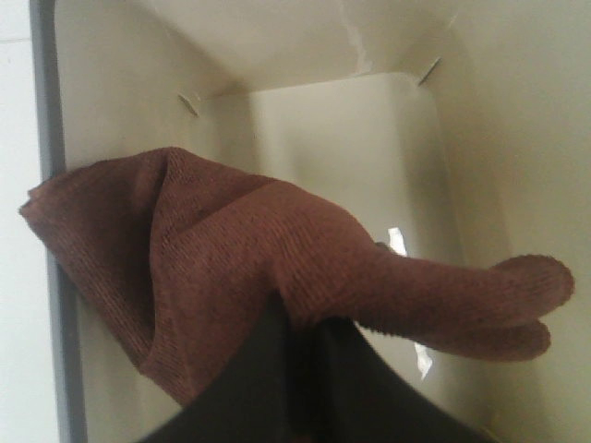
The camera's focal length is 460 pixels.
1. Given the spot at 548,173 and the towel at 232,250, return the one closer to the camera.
The towel at 232,250.
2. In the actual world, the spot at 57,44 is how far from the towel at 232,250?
Approx. 13.8 cm.
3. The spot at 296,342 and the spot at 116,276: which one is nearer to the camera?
The spot at 296,342.
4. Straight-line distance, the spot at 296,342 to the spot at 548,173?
Approx. 20.9 cm.
